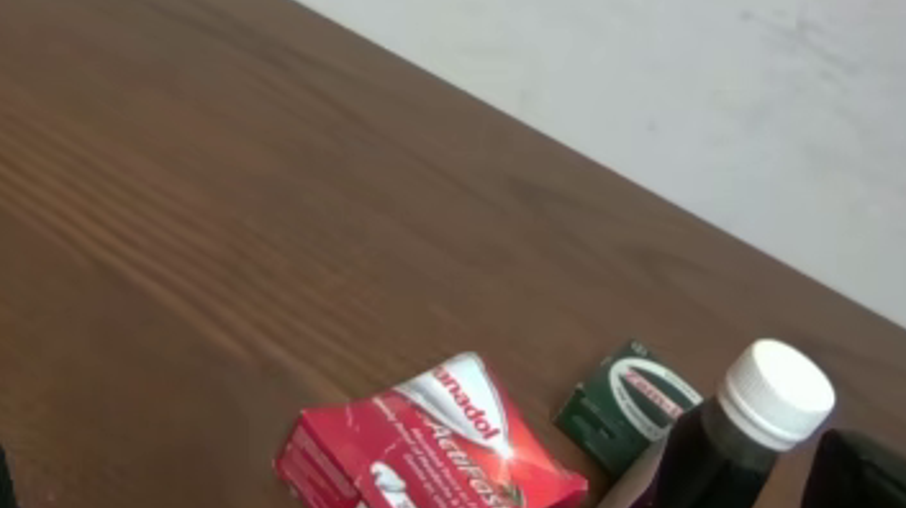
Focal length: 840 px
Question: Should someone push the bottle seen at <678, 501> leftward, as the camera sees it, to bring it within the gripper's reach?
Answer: yes

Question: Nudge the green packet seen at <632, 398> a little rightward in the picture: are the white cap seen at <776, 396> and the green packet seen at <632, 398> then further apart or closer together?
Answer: closer together

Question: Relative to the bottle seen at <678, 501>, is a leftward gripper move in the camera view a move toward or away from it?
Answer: away from

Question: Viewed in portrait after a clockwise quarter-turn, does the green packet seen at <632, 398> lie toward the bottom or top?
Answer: bottom

